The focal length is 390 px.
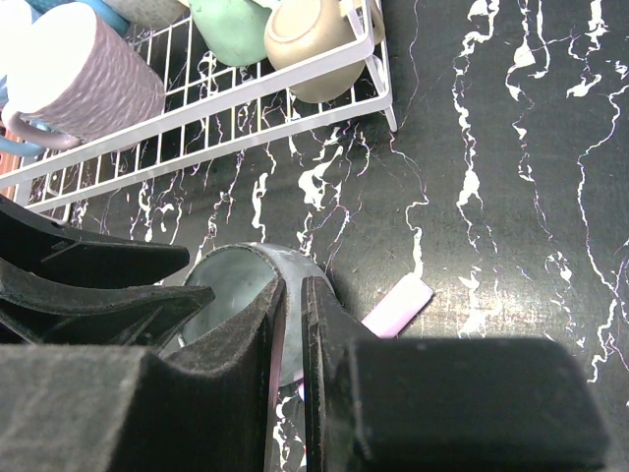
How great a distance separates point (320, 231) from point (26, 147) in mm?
322

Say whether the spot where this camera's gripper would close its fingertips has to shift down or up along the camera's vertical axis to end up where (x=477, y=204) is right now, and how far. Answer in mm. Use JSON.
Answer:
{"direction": "up", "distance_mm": 42}

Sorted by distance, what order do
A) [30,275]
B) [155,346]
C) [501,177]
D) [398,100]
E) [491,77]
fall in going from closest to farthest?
[30,275], [155,346], [501,177], [491,77], [398,100]

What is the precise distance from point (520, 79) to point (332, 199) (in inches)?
6.58

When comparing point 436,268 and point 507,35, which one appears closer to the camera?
point 436,268

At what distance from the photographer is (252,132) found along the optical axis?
0.375 m

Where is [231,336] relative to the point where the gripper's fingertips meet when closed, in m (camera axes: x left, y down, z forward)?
(0.010, 0.005, -0.064)

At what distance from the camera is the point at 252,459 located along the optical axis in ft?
0.277

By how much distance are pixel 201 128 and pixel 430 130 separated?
9.21 inches

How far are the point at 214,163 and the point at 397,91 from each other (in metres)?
0.185

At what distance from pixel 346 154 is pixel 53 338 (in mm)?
241

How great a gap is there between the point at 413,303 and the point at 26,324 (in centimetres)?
21.4

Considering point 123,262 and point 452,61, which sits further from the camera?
point 452,61

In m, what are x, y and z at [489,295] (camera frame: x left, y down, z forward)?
(-0.117, 0.037, 0.257)

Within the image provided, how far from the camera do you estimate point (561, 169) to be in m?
0.259

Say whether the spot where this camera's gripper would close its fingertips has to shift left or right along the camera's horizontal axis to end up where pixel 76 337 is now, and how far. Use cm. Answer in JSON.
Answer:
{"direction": "left", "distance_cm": 10.7}

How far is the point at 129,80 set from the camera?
32.5 cm

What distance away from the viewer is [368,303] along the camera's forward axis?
288 millimetres

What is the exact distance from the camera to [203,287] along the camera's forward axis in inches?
9.92

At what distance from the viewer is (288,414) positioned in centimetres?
29.0

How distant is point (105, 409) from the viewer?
1.20 inches

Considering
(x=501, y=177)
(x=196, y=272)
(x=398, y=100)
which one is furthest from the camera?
(x=398, y=100)

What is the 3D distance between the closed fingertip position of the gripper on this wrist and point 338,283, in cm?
15.5

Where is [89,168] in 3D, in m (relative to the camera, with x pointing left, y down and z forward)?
(0.271, -0.085, 0.460)

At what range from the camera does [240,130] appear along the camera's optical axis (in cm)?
38.2

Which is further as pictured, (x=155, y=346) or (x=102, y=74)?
(x=102, y=74)

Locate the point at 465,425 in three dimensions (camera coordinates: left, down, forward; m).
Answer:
(-0.012, 0.014, 0.030)
